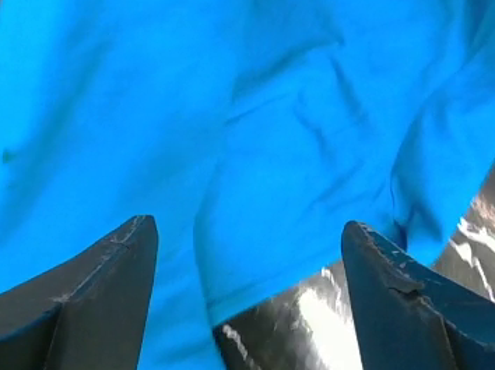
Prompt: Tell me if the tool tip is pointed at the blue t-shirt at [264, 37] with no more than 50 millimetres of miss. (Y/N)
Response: N

